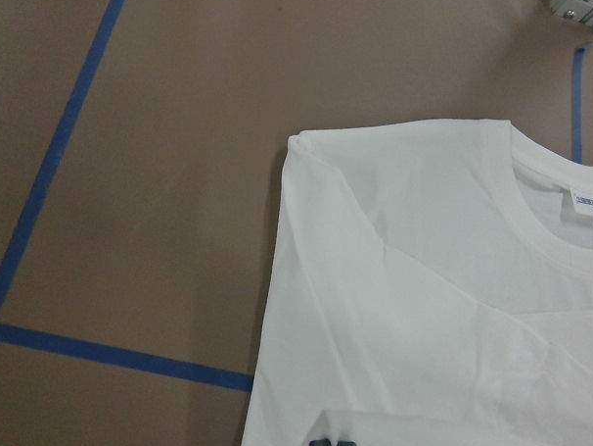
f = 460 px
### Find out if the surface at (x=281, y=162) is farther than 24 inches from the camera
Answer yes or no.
no

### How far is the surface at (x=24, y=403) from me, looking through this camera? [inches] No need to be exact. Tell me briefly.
In this image, the depth of the surface at (x=24, y=403) is roughly 10 inches.

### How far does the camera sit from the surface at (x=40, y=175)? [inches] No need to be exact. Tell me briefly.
In this image, the depth of the surface at (x=40, y=175) is roughly 12 inches.

